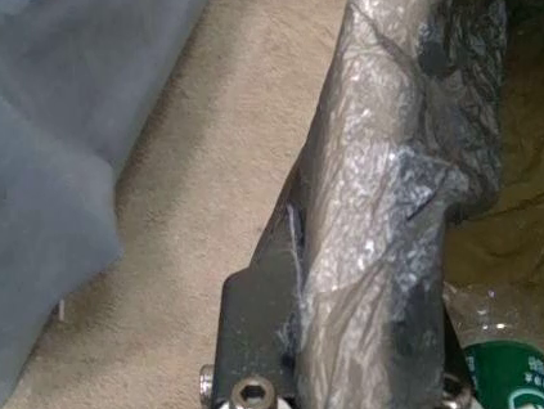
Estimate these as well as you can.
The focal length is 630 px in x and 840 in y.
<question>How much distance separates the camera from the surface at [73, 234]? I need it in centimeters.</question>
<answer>42.1</answer>
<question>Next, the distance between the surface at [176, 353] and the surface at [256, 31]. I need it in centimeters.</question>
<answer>39.8</answer>
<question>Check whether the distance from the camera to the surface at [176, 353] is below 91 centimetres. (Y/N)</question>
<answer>Y</answer>
